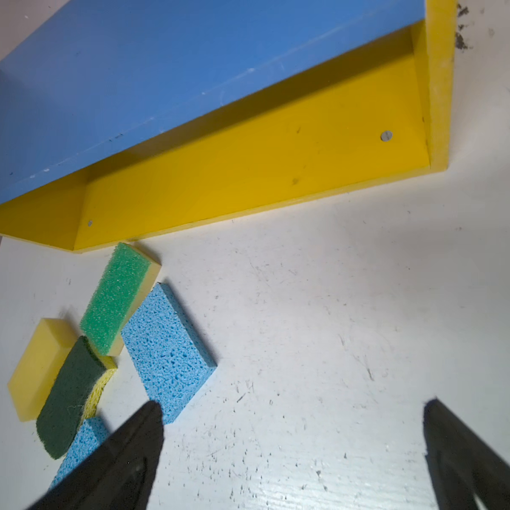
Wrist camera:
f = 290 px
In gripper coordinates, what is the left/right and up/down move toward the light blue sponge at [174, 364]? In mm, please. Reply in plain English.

The alignment correction needed for the light blue sponge at [174, 364] in the end effector's frame is 118 mm left and 138 mm down.

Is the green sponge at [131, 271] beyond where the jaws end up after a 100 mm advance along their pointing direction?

yes

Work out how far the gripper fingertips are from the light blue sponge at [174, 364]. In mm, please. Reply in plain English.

The Euclidean distance from the gripper fingertips to the light blue sponge at [174, 364] is 235 mm.

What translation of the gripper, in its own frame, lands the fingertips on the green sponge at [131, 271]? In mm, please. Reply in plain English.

In the end effector's frame, the offset from the fingertips to the green sponge at [131, 271] is 190 mm left, 87 mm down and 235 mm forward.

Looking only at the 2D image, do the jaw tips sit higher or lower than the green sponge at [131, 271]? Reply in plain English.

In the 2D image, the jaw tips appear lower than the green sponge at [131, 271].

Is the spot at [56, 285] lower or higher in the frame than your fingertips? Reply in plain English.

The spot at [56, 285] is higher in the frame.

